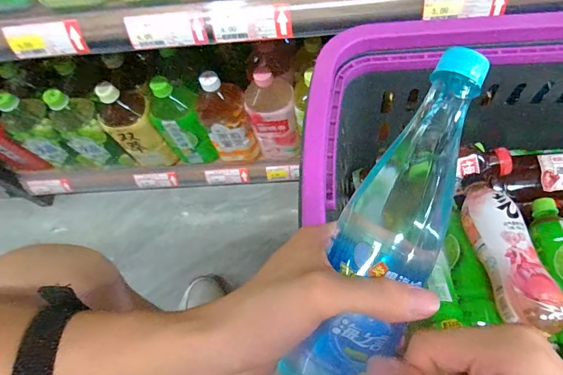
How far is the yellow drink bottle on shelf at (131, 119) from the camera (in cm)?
70.4
